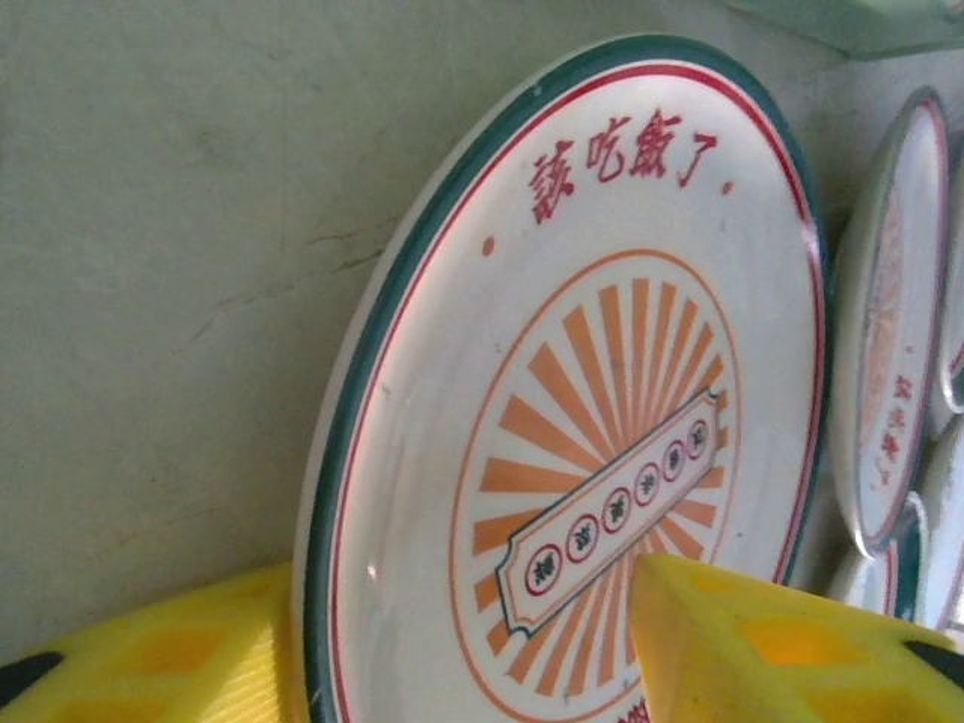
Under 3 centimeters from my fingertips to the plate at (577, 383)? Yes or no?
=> No
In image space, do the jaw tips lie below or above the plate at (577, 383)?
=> Below
